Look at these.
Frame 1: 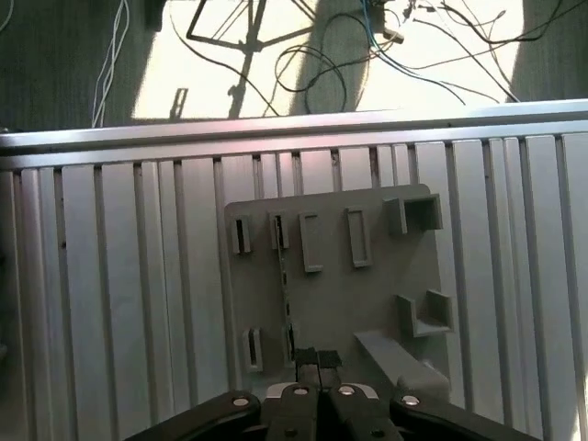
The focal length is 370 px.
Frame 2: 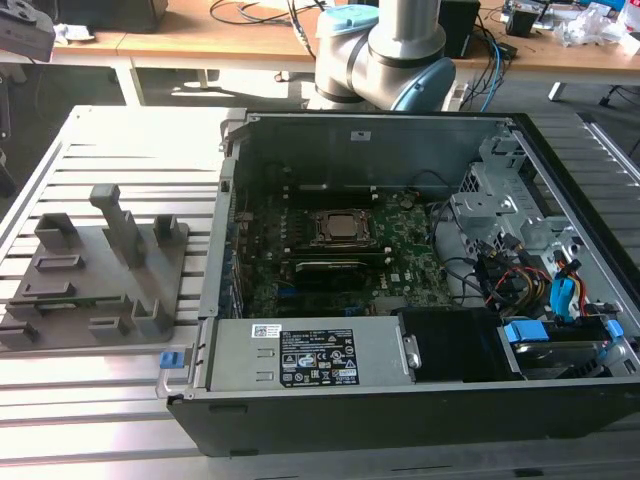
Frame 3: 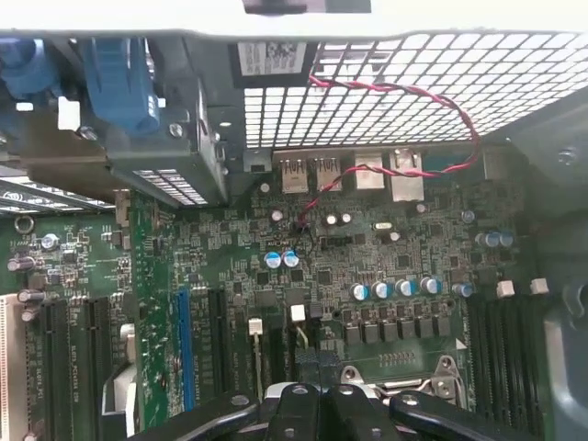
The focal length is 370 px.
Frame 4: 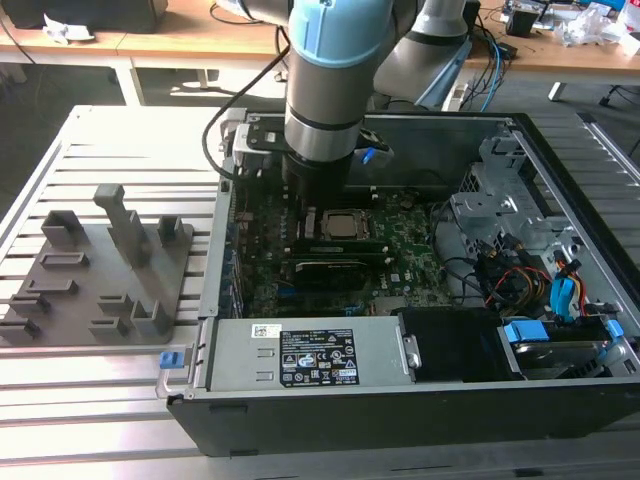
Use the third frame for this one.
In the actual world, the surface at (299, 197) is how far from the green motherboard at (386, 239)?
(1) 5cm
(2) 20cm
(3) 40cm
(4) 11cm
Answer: 1
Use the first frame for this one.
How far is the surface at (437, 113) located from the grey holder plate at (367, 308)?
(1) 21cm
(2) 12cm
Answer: 1
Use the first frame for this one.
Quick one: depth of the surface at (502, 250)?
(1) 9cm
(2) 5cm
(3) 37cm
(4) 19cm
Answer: 3
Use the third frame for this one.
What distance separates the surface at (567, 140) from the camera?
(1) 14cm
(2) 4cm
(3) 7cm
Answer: 1
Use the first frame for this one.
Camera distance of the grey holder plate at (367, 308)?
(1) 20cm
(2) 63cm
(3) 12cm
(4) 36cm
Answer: 4
